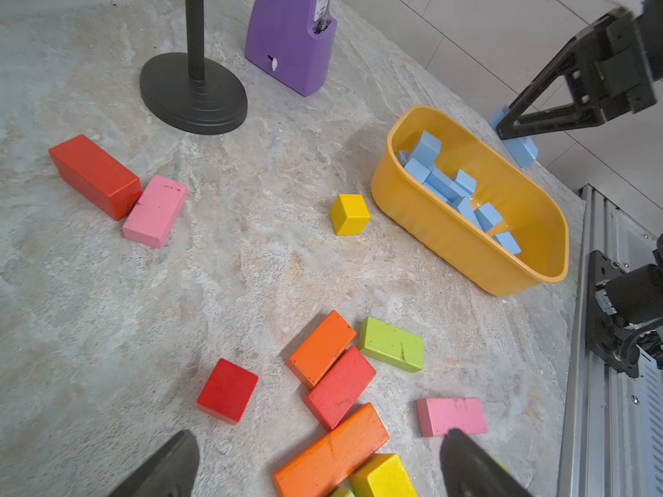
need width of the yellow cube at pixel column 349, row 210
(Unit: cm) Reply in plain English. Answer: From the image, the width of the yellow cube at pixel column 349, row 210 is estimated at 4.1 cm.
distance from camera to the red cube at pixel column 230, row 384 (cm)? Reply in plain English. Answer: The red cube at pixel column 230, row 384 appears at a camera distance of 18.5 cm.
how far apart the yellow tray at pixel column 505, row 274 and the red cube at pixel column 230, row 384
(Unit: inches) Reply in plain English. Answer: A string stretched from the yellow tray at pixel column 505, row 274 to the red cube at pixel column 230, row 384 would measure 11.3 in.
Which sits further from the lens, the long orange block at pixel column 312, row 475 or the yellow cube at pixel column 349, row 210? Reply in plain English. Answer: As for the yellow cube at pixel column 349, row 210 and the long orange block at pixel column 312, row 475, the farther away is the yellow cube.
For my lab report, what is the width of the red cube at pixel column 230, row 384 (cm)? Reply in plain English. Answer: To grasp the red cube at pixel column 230, row 384, the gripper must open about 2.8 cm.
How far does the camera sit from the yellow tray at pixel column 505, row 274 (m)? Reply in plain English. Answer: The camera sees the yellow tray at pixel column 505, row 274 at a depth of 0.309 m.
